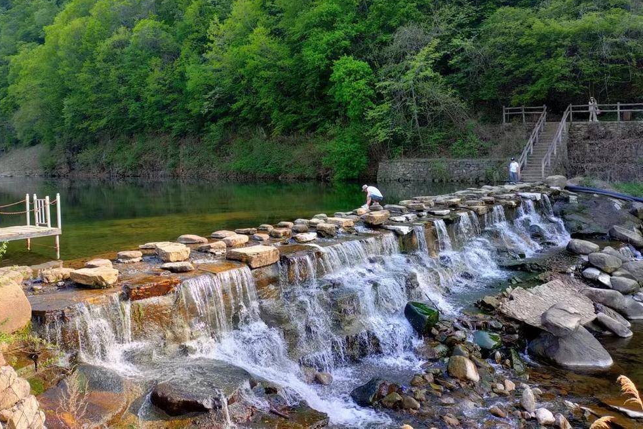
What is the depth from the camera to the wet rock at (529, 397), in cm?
605.3
